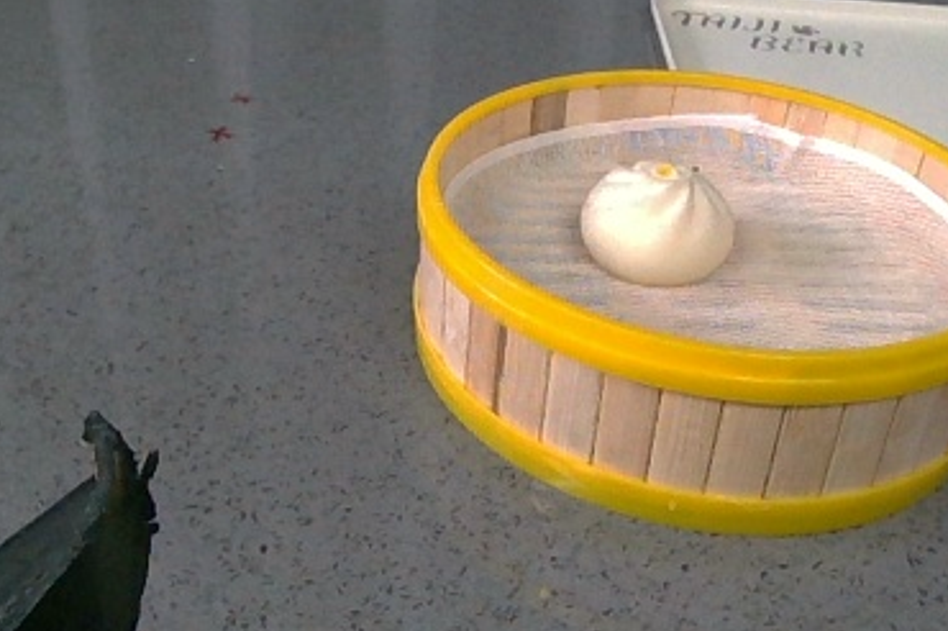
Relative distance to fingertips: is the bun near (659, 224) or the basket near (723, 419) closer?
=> basket
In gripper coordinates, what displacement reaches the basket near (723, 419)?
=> 63 mm right / 111 mm down / 157 mm forward
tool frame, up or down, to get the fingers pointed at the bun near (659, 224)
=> down
